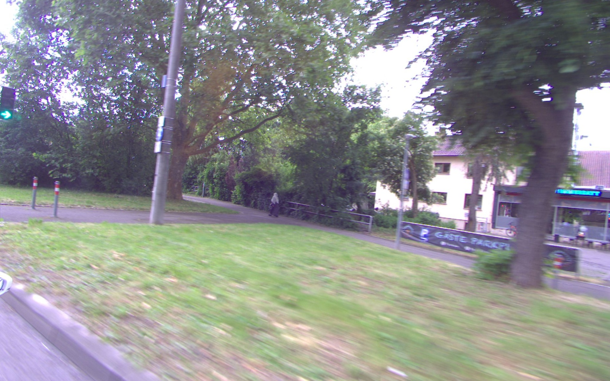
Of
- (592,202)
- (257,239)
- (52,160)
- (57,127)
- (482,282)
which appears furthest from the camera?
(592,202)

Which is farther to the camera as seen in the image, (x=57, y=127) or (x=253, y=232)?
(x=57, y=127)

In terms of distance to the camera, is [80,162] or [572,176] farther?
[80,162]

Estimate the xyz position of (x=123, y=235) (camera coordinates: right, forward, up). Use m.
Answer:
(-3.77, 6.45, -0.73)

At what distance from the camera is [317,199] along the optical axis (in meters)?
20.6

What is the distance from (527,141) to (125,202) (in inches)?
623

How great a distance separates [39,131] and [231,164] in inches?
563

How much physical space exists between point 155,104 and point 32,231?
14.7 meters

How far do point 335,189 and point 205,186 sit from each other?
60.8 ft

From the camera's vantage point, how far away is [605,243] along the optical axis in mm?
21183

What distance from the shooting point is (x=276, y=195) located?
20.5m

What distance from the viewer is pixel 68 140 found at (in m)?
17.3

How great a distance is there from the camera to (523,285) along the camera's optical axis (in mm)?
6987

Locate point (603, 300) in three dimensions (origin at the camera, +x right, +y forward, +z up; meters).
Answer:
(6.88, 7.27, -2.27)

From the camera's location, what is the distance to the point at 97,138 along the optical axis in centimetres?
1646

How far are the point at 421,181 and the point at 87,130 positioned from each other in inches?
864

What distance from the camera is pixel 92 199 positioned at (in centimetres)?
1423

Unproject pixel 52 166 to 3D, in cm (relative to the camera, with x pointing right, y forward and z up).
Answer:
(-1462, 1803, 181)

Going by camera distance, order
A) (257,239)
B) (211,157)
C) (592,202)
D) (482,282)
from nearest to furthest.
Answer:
(482,282) < (257,239) < (592,202) < (211,157)

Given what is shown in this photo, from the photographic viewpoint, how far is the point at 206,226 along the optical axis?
10.7 meters

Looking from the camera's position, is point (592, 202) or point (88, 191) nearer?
point (88, 191)

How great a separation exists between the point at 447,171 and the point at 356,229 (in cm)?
1849

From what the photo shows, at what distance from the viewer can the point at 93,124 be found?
1732 cm
